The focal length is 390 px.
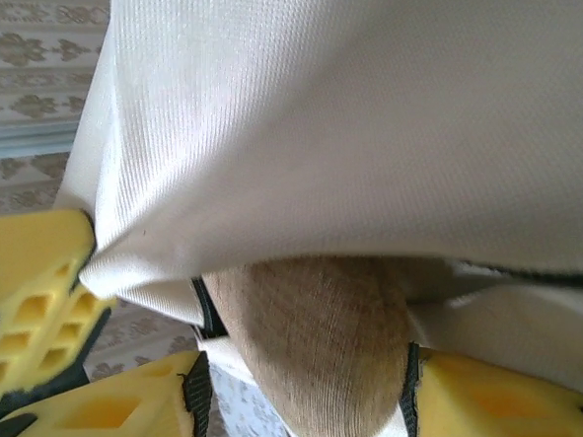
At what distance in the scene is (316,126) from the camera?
0.288ft

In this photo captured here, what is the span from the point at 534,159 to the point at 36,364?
160mm

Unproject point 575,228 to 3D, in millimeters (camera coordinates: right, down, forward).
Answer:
(45, 2, 59)

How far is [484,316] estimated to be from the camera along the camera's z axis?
0.255 feet

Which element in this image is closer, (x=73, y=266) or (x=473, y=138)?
(x=473, y=138)

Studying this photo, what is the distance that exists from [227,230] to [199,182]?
0.018m

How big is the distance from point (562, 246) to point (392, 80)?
0.044 meters

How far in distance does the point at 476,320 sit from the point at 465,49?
0.177ft

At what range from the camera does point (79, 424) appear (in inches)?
2.57

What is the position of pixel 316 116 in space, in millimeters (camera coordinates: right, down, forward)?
(6, -23, 88)

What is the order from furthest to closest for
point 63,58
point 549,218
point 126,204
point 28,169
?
point 28,169, point 63,58, point 126,204, point 549,218

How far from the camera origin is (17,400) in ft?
0.449

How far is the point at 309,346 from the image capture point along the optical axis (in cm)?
8.8

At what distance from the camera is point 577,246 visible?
60 millimetres

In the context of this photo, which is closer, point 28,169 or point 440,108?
point 440,108

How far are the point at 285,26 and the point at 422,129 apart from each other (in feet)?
0.124

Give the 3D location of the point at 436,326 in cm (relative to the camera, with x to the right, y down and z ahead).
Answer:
(3.4, 2.5, 8.9)

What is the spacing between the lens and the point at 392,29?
0.078 meters

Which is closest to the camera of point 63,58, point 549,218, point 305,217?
point 549,218

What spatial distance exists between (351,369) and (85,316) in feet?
0.352

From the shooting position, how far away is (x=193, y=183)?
0.334 feet

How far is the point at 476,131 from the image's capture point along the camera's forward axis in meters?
0.069

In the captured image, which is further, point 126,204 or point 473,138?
point 126,204
